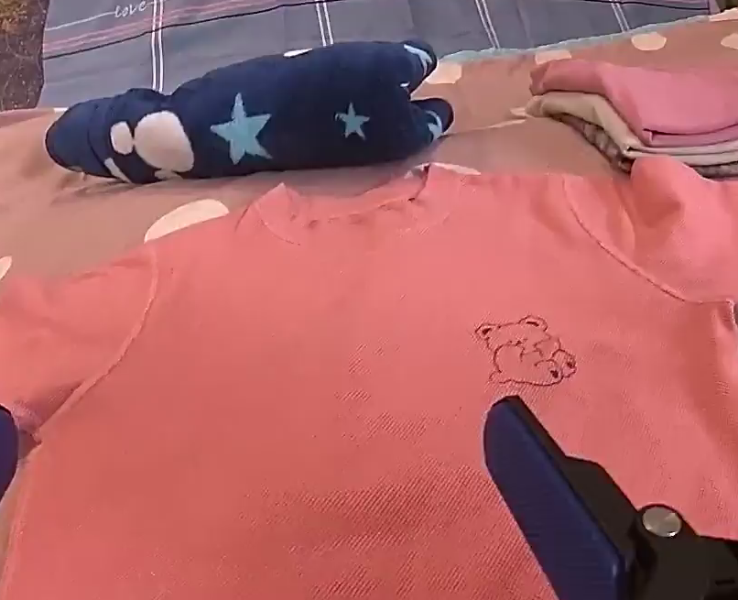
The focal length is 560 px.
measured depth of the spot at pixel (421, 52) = 49.6 cm.
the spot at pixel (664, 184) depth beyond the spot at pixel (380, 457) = 10.8 cm.
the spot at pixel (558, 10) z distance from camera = 96.0 cm.
